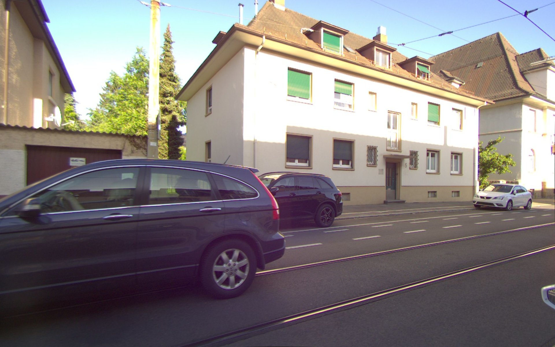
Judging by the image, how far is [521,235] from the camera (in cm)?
771

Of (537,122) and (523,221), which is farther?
(537,122)

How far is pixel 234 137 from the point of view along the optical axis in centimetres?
1222

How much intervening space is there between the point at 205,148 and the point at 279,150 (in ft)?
19.1

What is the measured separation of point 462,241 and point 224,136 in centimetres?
1006

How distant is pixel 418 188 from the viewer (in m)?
17.6

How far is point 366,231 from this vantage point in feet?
26.2

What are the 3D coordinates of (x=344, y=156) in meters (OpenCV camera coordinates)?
(3.31, -0.96, 14.54)

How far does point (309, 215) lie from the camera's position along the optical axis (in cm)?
887

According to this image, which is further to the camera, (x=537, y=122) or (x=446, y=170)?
(x=537, y=122)

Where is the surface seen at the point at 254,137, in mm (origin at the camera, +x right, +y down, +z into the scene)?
(-1020, -1511, 11763)

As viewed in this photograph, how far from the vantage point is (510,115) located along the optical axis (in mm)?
25216

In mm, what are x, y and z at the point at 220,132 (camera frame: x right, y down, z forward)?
(-2844, -1984, 13760)

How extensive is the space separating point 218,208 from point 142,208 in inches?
32.5

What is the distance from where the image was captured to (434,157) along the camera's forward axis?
1868 cm

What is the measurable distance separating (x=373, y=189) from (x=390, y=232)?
25.9ft

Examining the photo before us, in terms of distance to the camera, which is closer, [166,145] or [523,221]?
[523,221]

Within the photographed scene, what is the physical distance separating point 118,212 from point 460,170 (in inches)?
877

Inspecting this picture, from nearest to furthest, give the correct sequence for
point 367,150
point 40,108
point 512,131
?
point 40,108
point 367,150
point 512,131

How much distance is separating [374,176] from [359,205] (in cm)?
263

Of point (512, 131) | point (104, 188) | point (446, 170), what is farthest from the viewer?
point (512, 131)

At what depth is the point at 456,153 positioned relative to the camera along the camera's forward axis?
2004 cm

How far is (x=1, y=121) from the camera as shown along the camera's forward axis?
7.88 m
